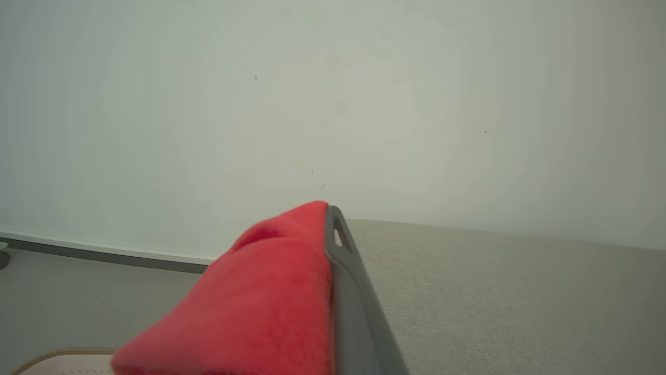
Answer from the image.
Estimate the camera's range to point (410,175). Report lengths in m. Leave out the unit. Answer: 0.651
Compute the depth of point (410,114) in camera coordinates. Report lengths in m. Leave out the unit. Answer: 0.587
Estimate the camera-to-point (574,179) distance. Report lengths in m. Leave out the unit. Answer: 0.634
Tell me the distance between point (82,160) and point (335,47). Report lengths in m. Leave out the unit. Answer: 0.731
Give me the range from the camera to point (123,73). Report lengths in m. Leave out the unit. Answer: 0.565
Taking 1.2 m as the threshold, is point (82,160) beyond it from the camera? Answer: no
